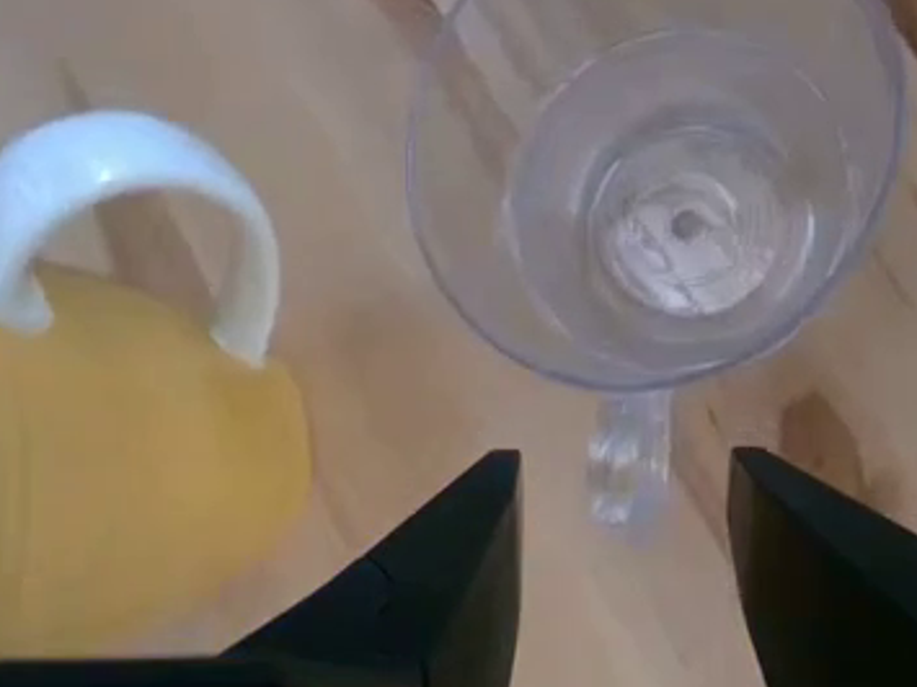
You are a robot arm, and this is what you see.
Scanning the image left to right, which of the pale handle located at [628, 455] or the cream mug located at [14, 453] would the arm reach last?
=> The pale handle.
If the cream mug swapped spots with whatever lies at the centre of the frame, would the cream mug head right or left?
=> Right.
Suppose a laser rangefinder on the camera measures both. Which reflection returns later, the cream mug or the pale handle?
=> The pale handle.
The pale handle lands on which side, left or right, if the image is flipped top-to-bottom?
=> Right.
